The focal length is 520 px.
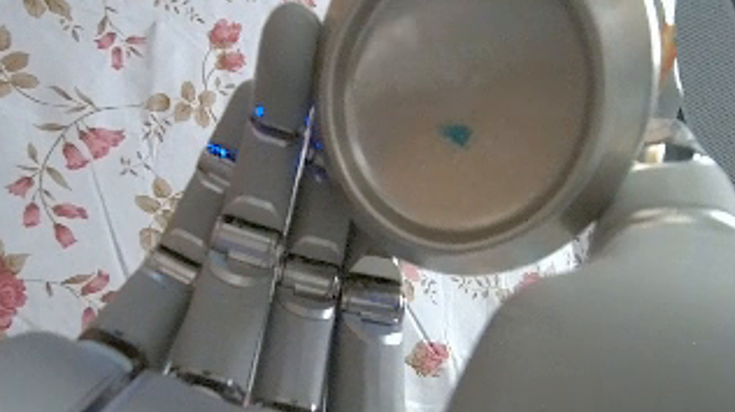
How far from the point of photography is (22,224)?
40.3 cm

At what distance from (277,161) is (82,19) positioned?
1.602 ft

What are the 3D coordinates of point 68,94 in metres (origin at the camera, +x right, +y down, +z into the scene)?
(-0.274, -0.093, 0.467)

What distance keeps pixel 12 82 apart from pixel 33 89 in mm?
17

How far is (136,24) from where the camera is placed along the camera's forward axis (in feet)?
1.73

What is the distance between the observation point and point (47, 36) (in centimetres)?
48.1

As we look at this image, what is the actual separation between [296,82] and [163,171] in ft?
1.30

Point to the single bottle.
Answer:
[494,77]

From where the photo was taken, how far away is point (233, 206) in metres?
0.11

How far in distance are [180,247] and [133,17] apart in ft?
1.63

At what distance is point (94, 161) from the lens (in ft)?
1.48

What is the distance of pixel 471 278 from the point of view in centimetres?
57.9

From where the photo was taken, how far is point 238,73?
555mm

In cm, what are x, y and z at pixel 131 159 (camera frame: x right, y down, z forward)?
(-21.8, -3.8, 46.7)

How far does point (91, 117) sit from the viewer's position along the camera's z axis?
0.47 meters
